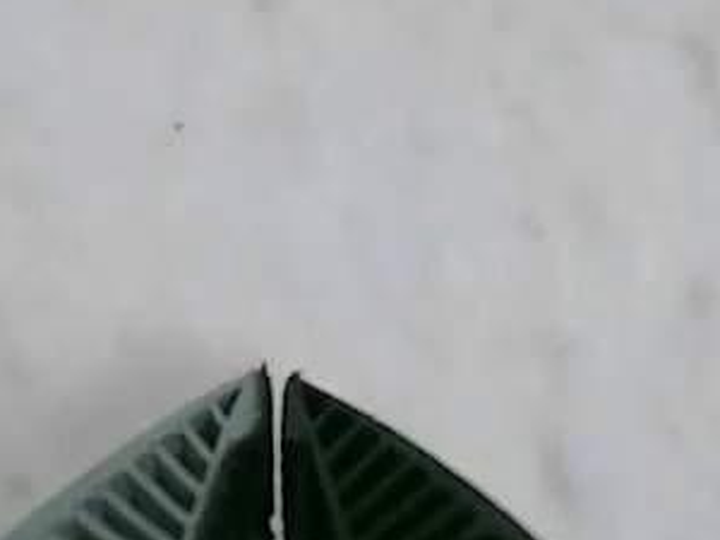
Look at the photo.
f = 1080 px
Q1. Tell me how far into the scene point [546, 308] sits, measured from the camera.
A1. Approx. 16.9 centimetres

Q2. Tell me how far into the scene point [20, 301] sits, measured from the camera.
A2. Approx. 16.6 centimetres

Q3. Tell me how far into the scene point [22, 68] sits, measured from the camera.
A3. Approx. 17.2 centimetres

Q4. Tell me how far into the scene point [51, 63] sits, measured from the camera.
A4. Approx. 17.2 centimetres

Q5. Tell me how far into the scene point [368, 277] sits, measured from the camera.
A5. Approx. 16.8 centimetres

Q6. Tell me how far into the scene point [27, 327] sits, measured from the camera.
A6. Approx. 16.5 centimetres

